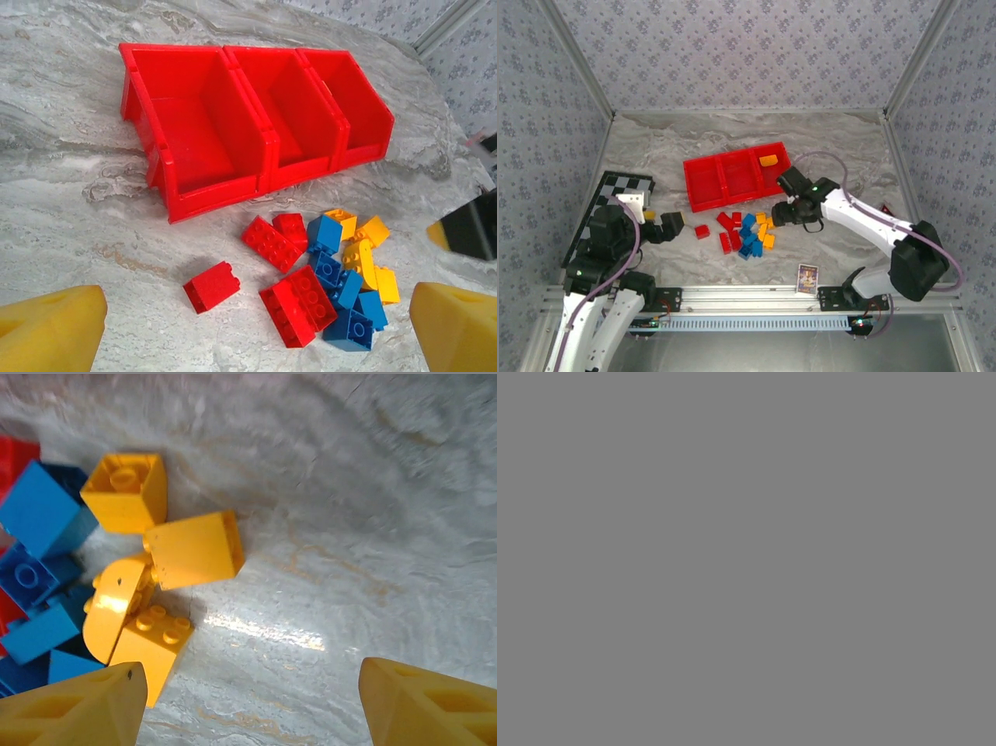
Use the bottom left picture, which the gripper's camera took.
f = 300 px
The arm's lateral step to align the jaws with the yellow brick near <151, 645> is 5.1 cm to the left.
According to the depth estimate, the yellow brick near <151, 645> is 15.6 cm from the camera.
